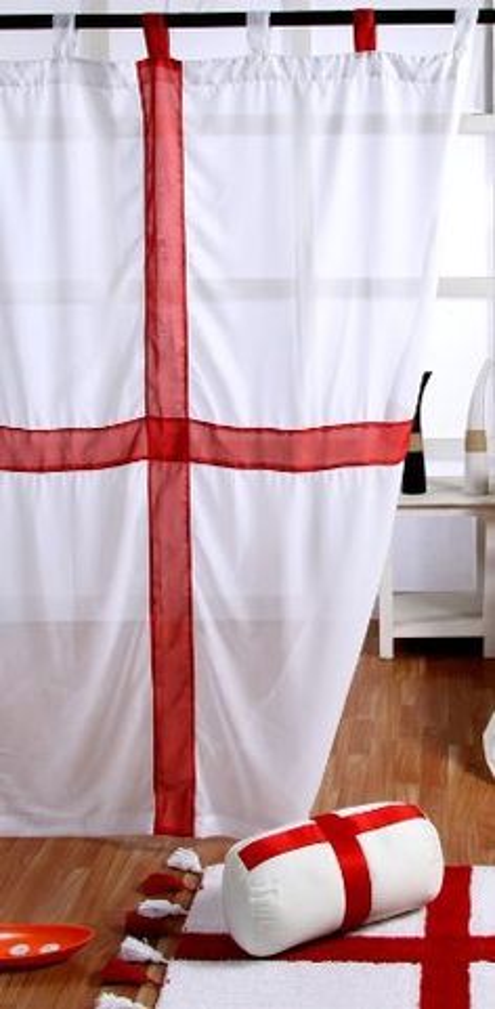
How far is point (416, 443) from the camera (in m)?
4.723
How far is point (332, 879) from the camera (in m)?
2.723
